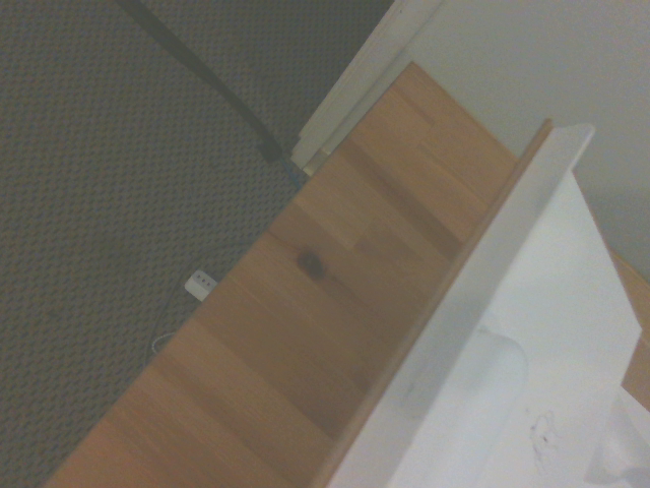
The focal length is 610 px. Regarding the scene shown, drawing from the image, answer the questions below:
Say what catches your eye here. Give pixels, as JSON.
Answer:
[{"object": "lid", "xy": [508, 346]}]

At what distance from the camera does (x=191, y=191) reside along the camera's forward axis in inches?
51.18

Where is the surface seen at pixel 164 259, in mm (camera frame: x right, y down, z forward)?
(-319, 17, 1242)

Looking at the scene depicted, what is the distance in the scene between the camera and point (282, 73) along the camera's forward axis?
4.634ft

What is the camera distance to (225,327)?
1.554 feet

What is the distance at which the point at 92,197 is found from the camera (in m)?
1.222

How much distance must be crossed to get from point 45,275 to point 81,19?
0.555 m

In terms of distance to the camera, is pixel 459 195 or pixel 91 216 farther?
pixel 91 216

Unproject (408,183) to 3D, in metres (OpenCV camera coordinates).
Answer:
(0.083, -0.065, 0.585)

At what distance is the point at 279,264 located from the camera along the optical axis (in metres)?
0.509

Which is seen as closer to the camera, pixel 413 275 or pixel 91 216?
pixel 413 275

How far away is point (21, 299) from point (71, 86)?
444 mm

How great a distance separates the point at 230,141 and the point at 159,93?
178 millimetres

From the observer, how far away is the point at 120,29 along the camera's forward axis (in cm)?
133.6

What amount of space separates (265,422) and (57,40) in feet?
3.634

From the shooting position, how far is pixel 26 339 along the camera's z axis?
3.662 ft

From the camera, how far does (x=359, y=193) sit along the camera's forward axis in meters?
0.560
